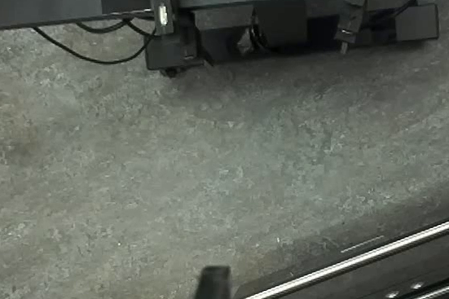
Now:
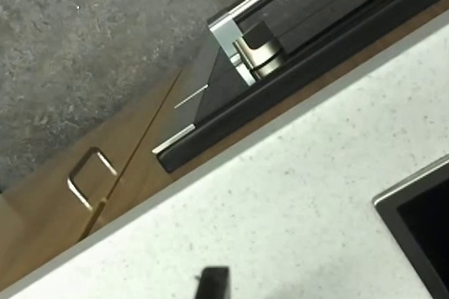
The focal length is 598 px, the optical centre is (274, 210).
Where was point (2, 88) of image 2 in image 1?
[34, 294]
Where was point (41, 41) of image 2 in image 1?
[80, 263]
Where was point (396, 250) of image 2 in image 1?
out of view
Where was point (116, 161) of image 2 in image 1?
out of view
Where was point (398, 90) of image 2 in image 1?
out of view
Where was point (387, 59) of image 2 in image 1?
out of view
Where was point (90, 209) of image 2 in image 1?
out of view
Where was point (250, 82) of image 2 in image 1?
out of view
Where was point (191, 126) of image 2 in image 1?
out of view
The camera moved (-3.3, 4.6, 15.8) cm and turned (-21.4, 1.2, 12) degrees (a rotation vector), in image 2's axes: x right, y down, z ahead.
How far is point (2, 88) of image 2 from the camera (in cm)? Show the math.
In image 1: (34, 294)
Lens distortion: small
Corrected for the turn = (34, 294) rotated by (21.4, -1.2, -12) degrees = (18, 120)
Parallax in y = 120 - 88 = 32 px
Pixels from centre = 120 - 210 = -90 px
Depth = (focal length * move down - pixels from centre * move ahead) / parallax = (598 * 4.6 - (-90) * 15.8) / 32 = (2750.8 - (-1422)) / 32 = 4172.8 / 32 = 130.4 cm
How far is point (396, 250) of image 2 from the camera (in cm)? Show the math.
In image 1: out of view, so can't triangulate
Depth ≈ 38.5 cm
